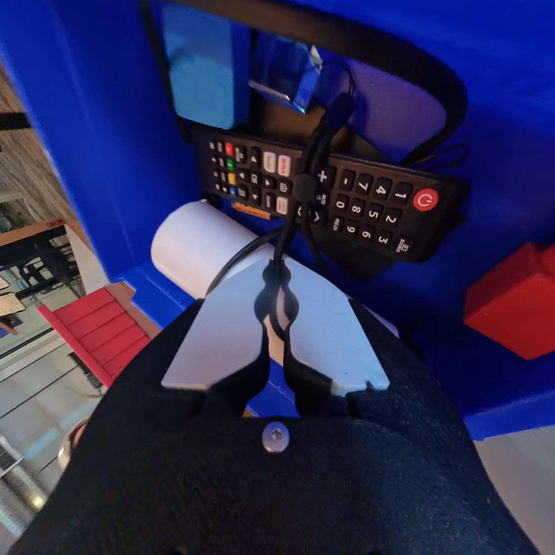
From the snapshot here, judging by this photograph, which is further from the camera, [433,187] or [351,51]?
[433,187]

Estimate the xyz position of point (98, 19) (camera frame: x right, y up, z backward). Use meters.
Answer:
(-0.093, 0.133, -0.120)

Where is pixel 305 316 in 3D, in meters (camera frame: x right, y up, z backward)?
(0.010, -0.015, -0.086)

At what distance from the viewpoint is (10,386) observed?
15.125 feet

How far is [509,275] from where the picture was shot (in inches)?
4.26

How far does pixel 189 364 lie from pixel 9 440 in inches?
279.07

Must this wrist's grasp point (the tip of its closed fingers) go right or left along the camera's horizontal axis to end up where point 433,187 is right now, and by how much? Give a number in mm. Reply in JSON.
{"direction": "right", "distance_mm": 66}

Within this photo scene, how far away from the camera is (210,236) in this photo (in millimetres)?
166

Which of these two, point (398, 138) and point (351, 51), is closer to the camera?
point (351, 51)

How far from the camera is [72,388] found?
4975 mm

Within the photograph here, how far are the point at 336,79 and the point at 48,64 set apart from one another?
0.147 metres

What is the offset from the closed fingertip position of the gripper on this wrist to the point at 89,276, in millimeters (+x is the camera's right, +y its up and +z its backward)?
(-412, -7, -367)

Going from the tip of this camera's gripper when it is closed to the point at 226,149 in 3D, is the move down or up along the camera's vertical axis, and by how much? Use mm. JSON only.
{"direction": "up", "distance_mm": 73}

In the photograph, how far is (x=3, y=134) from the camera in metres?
2.895

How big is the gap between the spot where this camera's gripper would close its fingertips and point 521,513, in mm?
323

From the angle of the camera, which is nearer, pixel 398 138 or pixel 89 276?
pixel 398 138

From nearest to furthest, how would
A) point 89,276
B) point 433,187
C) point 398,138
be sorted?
point 433,187 < point 398,138 < point 89,276

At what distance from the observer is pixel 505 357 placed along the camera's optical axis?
12.5 centimetres

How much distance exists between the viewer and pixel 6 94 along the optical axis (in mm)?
2204

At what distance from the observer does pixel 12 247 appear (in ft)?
7.212

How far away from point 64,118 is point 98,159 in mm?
27

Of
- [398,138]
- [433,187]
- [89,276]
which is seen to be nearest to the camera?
[433,187]

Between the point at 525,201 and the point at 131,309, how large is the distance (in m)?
0.534

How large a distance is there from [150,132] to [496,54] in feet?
0.645

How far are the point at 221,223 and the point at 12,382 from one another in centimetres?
721.6

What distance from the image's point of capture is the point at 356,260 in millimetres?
168

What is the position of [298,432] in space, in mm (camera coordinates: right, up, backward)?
(4, -34, -51)
